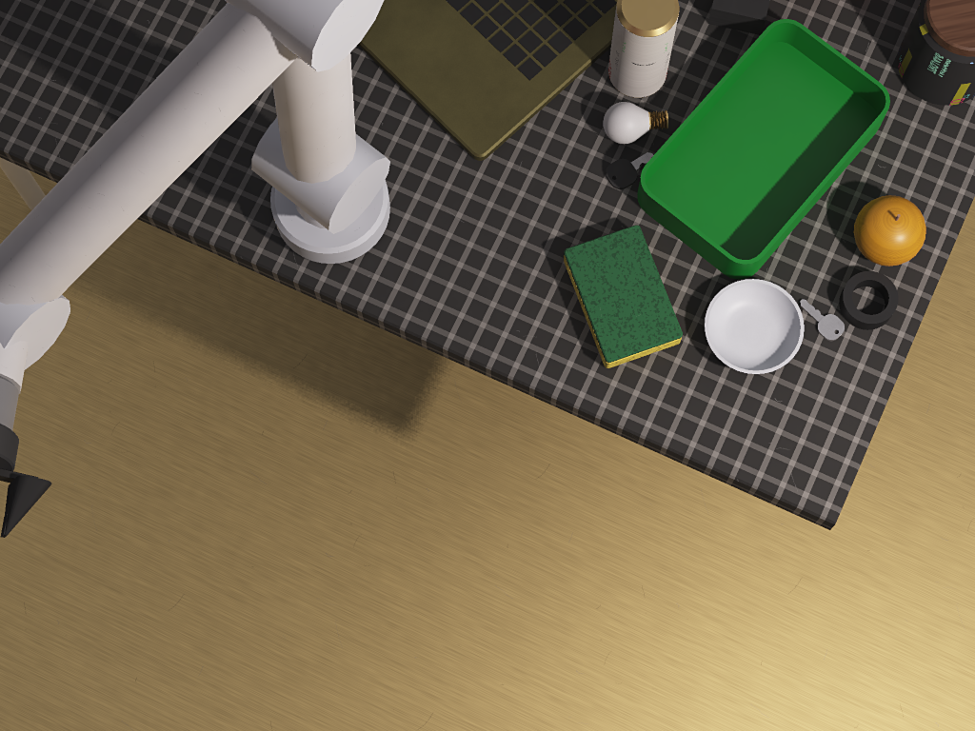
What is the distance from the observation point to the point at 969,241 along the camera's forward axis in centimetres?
252.6

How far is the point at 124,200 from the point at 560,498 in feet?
3.821

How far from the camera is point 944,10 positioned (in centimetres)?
157.5

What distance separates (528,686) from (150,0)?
3.485 ft

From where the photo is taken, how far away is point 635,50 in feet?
5.197

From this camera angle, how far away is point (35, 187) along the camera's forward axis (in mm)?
2491

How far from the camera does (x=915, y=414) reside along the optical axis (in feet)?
8.075

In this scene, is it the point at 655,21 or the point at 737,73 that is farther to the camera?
the point at 737,73

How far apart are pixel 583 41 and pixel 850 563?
0.990 meters

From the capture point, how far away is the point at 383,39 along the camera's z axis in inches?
66.33

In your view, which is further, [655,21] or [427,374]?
[427,374]

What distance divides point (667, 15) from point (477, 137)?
0.211m

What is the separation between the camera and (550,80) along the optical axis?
5.487 ft

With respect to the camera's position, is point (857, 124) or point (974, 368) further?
point (974, 368)

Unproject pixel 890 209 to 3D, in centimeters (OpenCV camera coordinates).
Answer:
(34.6, -13.4, 159.0)

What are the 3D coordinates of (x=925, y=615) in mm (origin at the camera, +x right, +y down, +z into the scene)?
(566, 323, 2390)

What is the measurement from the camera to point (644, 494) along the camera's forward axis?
2.436m

